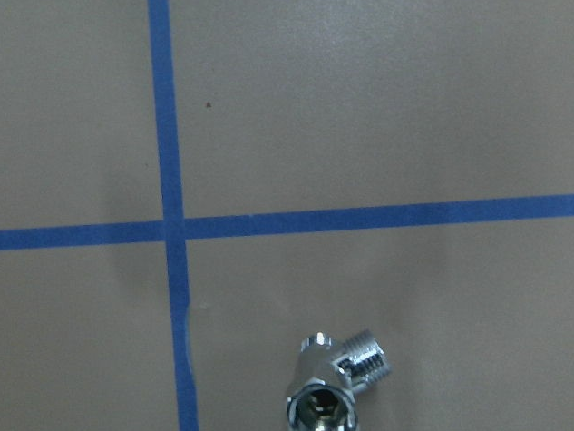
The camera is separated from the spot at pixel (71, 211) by 20.0 cm.
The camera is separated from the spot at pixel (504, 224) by 18.9 cm.
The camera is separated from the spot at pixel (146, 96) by 19.4 cm.
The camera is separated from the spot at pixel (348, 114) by 18.9 cm.
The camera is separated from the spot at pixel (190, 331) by 20.1 cm.
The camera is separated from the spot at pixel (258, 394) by 20.0 cm.
